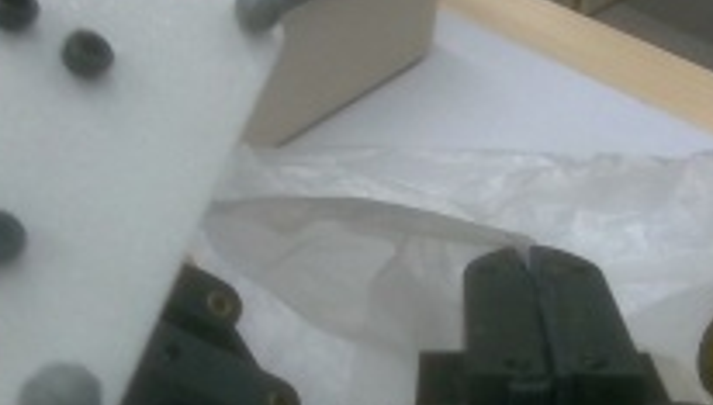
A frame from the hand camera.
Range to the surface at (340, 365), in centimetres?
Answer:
27.3
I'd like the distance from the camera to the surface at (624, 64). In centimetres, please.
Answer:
47.0
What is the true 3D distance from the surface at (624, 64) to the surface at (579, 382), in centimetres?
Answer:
42.0
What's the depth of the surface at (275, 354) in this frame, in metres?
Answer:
0.277
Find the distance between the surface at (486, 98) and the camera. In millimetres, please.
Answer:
416
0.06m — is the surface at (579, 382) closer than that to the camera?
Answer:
No.
